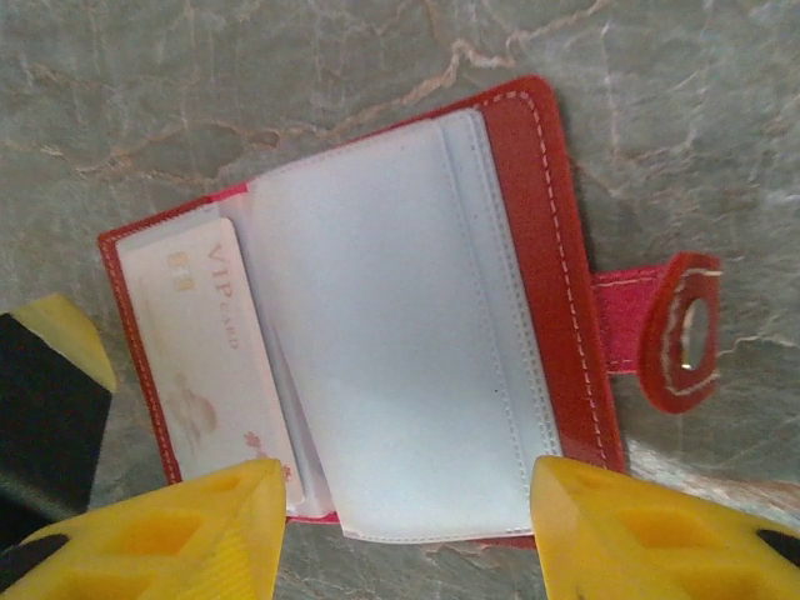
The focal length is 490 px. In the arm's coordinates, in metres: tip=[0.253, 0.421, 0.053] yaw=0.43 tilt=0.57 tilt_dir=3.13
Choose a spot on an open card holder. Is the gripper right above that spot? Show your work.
Open card holder: pixel (375, 350)
Where the gripper would land: (454, 432)
Error right in the picture: about -0.019 m
Error up in the picture: about 0.018 m
Picture right, in the arm's axes = (cos(yaw), sin(yaw)) = (cos(0.43), sin(0.43)) = (0.909, 0.417)
Picture up, in the arm's axes = (-sin(yaw), cos(yaw)) = (-0.417, 0.909)
Move = error right * picture right + error up * picture up = -0.019 * (0.909, 0.417) + 0.018 * (-0.417, 0.909) = (-0.025, 0.008) m
Goal = tip + move = (0.253, 0.421) + (-0.025, 0.008) = (0.228, 0.429) m
Distance to move = sqrt((-0.025)^2 + 0.008^2) = 0.026 m
Lined up (within 0.02 m)? 0.026 >= 0.02, so no
